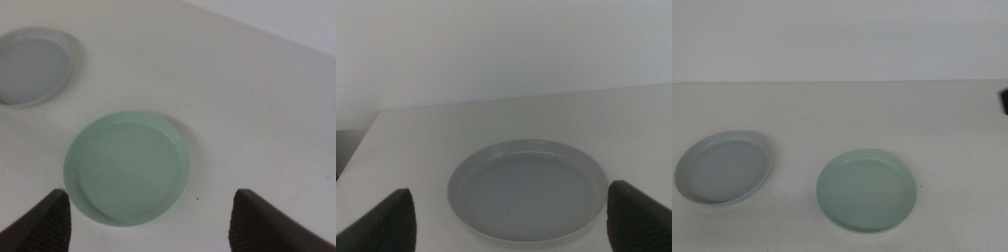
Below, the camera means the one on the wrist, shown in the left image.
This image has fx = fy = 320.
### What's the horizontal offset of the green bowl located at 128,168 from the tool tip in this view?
Left by 15 mm

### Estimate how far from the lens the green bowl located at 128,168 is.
468 mm

